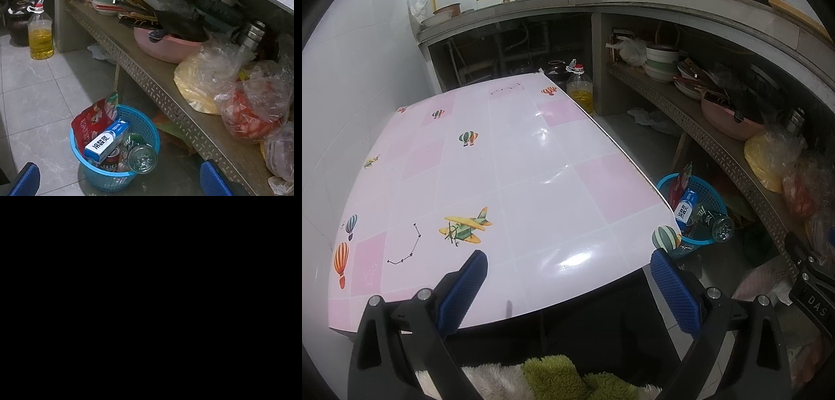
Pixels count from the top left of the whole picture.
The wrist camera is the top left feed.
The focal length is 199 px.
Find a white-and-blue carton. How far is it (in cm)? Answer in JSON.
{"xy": [108, 142], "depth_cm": 53.2}
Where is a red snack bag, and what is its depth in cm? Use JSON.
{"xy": [90, 122], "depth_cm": 54.4}
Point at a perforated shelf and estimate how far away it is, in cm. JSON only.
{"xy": [153, 86], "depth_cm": 51.4}
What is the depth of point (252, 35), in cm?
53.6
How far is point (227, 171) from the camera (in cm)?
34.5
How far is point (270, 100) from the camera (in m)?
0.273
